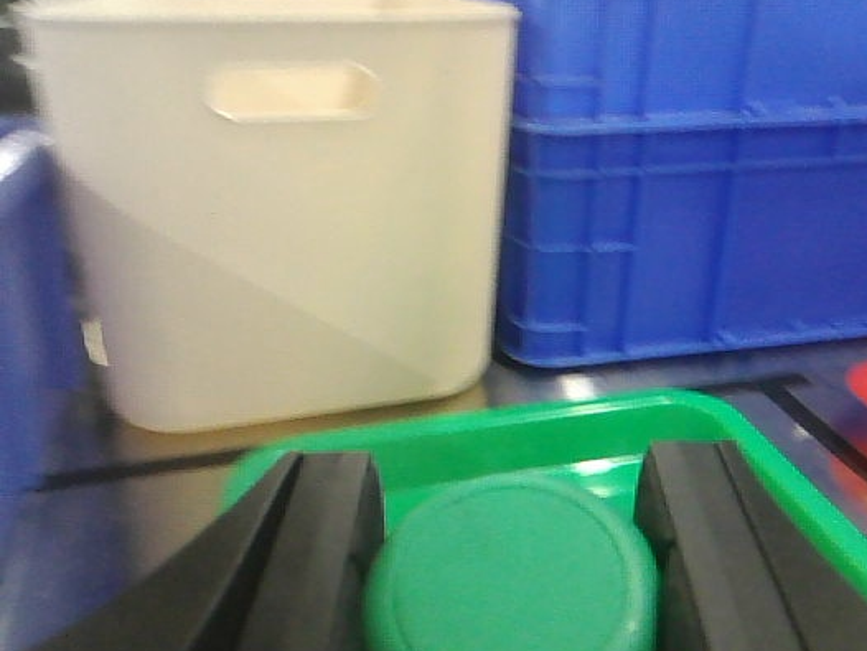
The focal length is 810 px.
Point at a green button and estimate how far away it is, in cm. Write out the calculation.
Pixel: (511, 590)
Edges: (365, 601), (655, 601)
Apparent span = 655 - 365 = 290 px
Physical span ≈ 3.3 cm
Distance from the camera = focal length * physical span / apparent span = 810 * 3.3 / 290 = 9.2 cm
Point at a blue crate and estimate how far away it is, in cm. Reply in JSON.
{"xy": [734, 233], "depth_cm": 53.3}
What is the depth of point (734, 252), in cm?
54.0
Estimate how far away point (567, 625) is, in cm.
9.0
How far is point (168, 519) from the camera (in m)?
0.397
